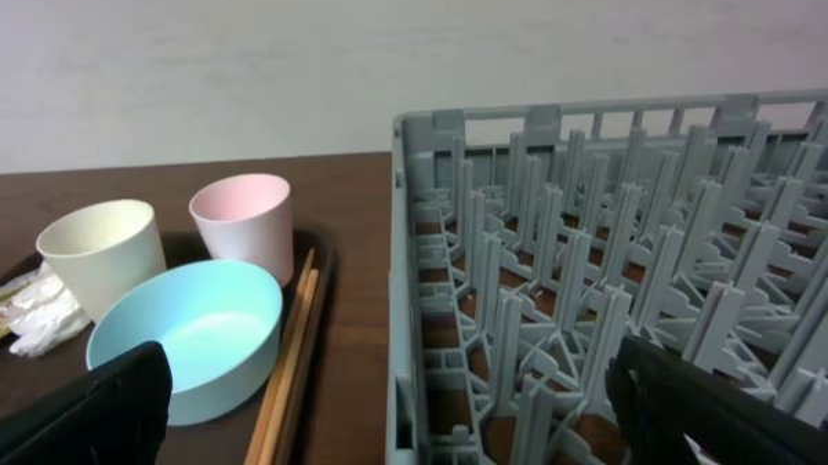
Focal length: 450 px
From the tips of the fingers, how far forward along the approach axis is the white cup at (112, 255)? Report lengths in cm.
18.8 cm forward.
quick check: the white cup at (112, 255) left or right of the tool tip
It's left for the white cup at (112, 255).
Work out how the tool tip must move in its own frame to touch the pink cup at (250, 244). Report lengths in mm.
The hand-frame displacement from the fingertips to the pink cup at (250, 244) is 99 mm to the left, 87 mm down and 220 mm forward.
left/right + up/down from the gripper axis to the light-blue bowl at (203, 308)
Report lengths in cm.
Go 13.5 cm to the left and 13.2 cm down.
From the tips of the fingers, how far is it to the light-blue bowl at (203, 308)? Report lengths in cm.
27.7 cm in a straight line.
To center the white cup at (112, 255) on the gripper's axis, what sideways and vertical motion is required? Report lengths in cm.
Aligning the claw with the white cup at (112, 255) in the end effector's frame takes 18.3 cm to the left and 7.8 cm down.
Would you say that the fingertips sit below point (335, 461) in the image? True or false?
False.
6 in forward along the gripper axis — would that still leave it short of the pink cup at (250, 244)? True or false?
true
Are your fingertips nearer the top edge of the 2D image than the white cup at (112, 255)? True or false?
False.
